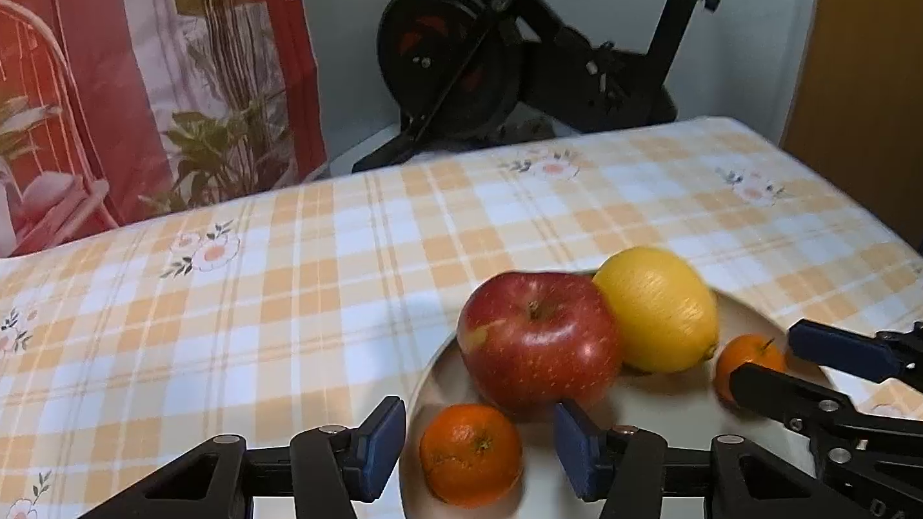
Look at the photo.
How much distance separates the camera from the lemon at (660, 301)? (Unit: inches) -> about 7.5in
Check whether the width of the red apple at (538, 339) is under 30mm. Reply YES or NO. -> NO
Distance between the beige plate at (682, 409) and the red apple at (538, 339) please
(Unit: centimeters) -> about 8.8cm
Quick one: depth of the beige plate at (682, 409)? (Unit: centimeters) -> about 20.4cm
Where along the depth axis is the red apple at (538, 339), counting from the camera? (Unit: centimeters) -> about 16.9cm
